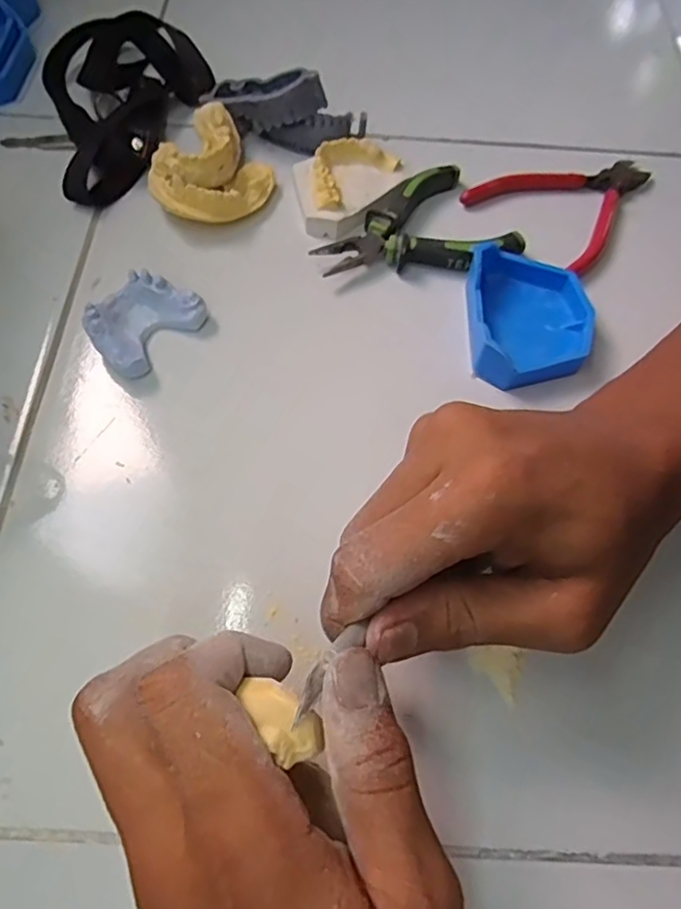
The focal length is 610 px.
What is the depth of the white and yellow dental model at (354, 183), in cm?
36.5
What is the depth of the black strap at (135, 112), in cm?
39.9
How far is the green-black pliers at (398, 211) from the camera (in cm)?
35.3
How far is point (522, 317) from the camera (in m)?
0.316
